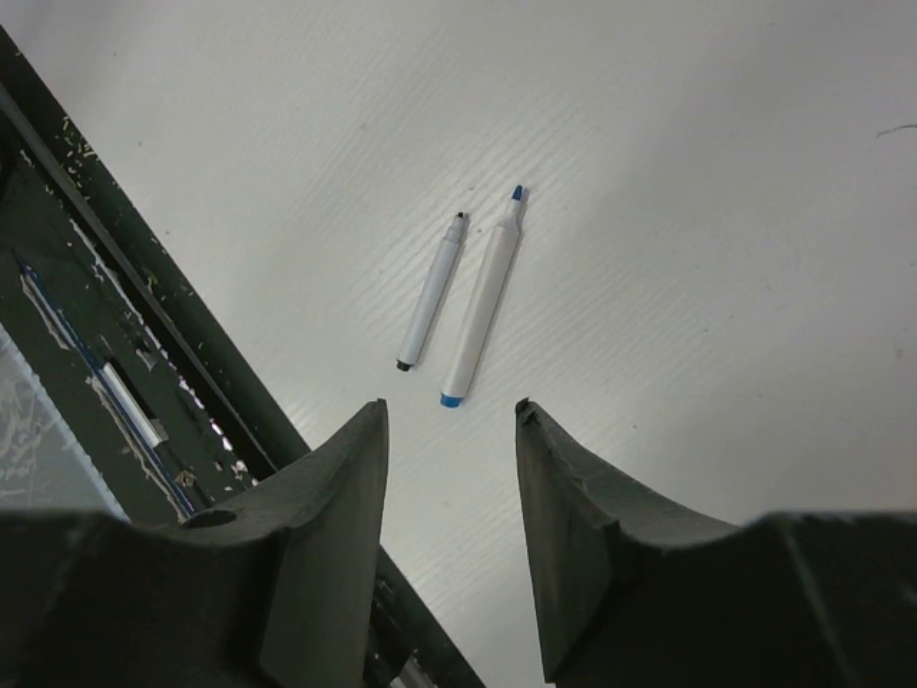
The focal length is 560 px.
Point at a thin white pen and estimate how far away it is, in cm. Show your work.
Location: (437, 278)
Endpoints: (402, 370), (462, 214)
Apparent span = sqrt((462 - 402)^2 + (370 - 214)^2) = 167 px
Actual span ≈ 8.4 cm
Depth = focal length * actual span / apparent span = 560 * 8.4 / 167 = 28.2 cm
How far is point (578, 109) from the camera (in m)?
0.247
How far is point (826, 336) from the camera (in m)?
0.220
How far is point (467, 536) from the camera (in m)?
0.293
